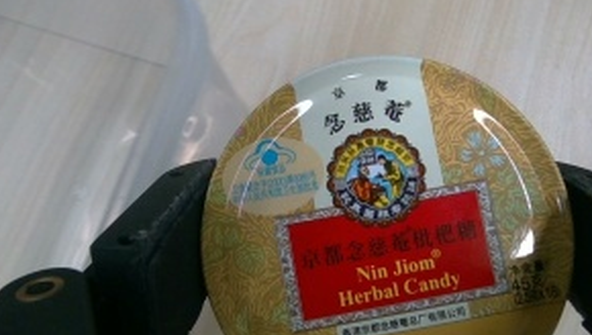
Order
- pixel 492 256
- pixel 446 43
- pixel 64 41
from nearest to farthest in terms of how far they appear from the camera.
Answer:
1. pixel 492 256
2. pixel 446 43
3. pixel 64 41

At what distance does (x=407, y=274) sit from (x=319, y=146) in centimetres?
2.8

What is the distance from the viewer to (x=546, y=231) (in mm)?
77

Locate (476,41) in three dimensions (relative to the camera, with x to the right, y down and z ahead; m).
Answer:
(0.092, -0.064, 0.217)

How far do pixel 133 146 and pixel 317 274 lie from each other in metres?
0.17

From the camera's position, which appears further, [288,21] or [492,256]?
[288,21]

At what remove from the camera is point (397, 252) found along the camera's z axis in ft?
0.26

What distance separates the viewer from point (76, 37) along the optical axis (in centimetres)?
23.9

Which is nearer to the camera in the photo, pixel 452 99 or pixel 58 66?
pixel 452 99

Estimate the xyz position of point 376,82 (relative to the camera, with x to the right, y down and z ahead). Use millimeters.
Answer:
(15, -16, 81)

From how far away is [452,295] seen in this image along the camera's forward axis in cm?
7.7

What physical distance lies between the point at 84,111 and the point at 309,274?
0.19 metres

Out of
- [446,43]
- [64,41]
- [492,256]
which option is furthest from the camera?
[64,41]

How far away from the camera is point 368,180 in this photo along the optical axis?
79mm

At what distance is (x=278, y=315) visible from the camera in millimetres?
80

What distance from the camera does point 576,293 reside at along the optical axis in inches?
3.21

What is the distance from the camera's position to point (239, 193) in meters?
0.08

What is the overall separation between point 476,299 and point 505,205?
0.70 inches

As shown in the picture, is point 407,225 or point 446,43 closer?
point 407,225

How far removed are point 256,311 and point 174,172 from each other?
34 mm

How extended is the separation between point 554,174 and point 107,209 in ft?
0.66

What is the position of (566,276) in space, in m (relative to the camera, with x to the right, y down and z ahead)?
(0.049, 0.020, 0.076)

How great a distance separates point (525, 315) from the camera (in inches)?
3.00
